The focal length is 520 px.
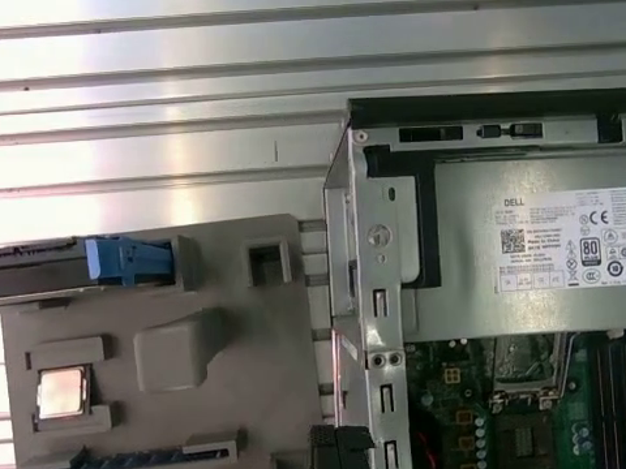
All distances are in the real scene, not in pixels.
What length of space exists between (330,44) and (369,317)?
0.255 m

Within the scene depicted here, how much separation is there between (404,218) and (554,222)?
0.227 feet

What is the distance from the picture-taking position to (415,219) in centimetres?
21.1

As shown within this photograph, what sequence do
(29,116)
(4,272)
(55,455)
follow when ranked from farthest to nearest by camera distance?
(29,116) > (55,455) > (4,272)

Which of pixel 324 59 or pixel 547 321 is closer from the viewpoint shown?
pixel 547 321

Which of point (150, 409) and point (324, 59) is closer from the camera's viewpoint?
point (150, 409)

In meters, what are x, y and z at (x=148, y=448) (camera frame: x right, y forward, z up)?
(-0.116, 0.356, -0.151)

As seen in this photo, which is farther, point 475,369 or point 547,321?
point 475,369

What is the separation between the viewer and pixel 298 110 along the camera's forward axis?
1.269 feet

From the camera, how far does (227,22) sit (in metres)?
0.390

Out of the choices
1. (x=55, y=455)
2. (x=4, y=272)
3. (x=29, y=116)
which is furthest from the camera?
(x=29, y=116)

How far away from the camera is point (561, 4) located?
40.2cm

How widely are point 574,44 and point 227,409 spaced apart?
37.6cm

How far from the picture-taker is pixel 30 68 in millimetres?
381

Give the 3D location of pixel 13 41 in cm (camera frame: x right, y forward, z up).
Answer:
(-22.3, 38.2, 14.4)

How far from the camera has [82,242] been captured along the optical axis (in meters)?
0.220

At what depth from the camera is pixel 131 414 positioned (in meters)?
0.357

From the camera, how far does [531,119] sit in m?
0.218

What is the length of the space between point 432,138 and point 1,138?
323 mm

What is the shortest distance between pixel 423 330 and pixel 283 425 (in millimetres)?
184

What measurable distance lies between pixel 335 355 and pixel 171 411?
0.403ft

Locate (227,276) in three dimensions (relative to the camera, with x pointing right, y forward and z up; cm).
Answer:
(-6.1, 36.8, -3.0)

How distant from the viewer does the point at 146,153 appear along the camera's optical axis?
0.380 m
